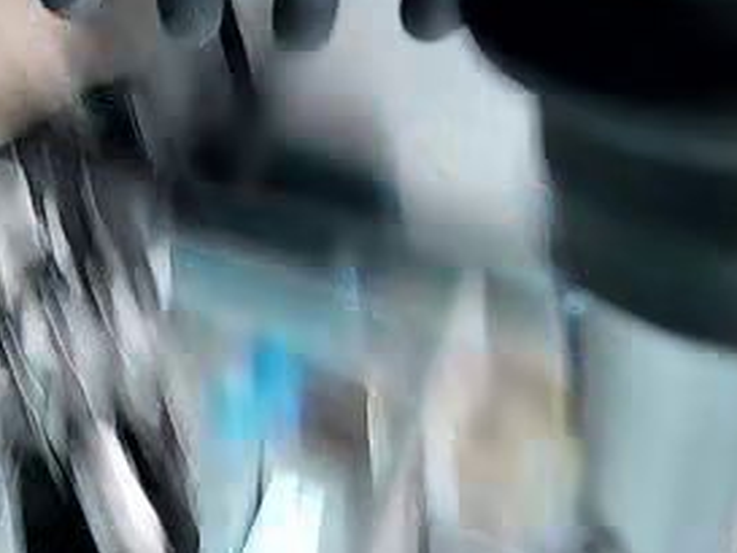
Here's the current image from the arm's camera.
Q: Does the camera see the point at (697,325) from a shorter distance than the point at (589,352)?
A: Yes
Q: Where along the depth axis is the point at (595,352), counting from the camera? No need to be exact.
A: It's roughly 17 centimeters from the lens.
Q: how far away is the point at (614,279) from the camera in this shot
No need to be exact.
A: Close to 15 centimeters.
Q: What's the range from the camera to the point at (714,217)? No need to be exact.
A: 13 centimeters or so.
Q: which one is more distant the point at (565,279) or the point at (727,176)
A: My answer is the point at (565,279).
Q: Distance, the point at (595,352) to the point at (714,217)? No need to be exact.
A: About 5 centimeters.
